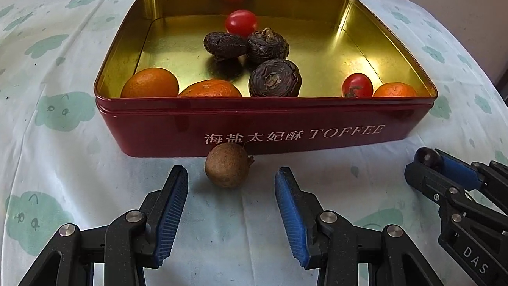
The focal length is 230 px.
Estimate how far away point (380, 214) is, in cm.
12.0
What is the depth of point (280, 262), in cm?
10.3
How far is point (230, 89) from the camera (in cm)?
13.4
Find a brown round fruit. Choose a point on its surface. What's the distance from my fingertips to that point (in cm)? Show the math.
Where the fingertips would meet: at (230, 172), depth: about 13.1 cm
Brown round fruit: at (228, 163), depth: about 11.7 cm
Ahead = object depth - fingertip depth = 11.7 - 13.1 = -1.4 cm
Right of the fingertips: about -0.1 cm
Down from the fingertips: about -0.8 cm
Straight-line distance = sqrt(ahead^2 + right^2 + down^2) = sqrt((-1.4)^2 + (-0.1)^2 + (-0.8)^2) = 1.6 cm
